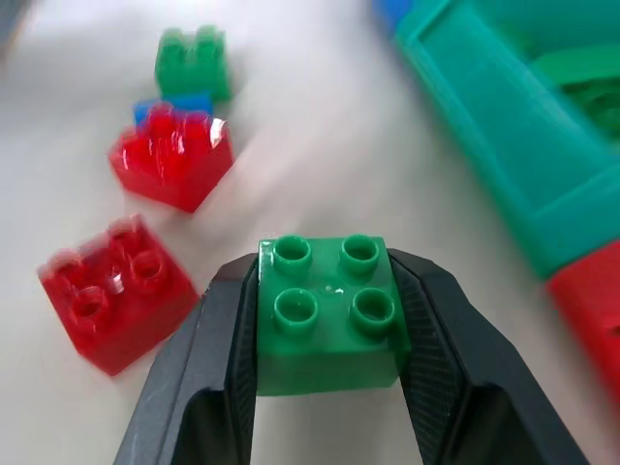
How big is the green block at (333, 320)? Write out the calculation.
True span ~ 3.5 cm
Opposite edges: (333, 238), (333, 389)
Apparent span = 389 - 238 = 151 px
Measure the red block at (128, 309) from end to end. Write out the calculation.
True span ~ 3.6 cm
Opposite edges: (82, 246), (155, 345)
Apparent span = sqrt((155 - 82)**2 + (345 - 246)**2) = 123 px
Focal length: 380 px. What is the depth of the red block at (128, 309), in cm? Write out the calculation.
Depth = focal length * true span / apparent span = 380 * 3.6 / 123 = 11.1 cm
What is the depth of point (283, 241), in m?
0.089
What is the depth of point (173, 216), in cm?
14.6
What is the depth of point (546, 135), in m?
0.104
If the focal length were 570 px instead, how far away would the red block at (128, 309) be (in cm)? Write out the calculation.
Depth = focal length * true span / apparent span = 570 * 3.6 / 123 = 16.7 cm
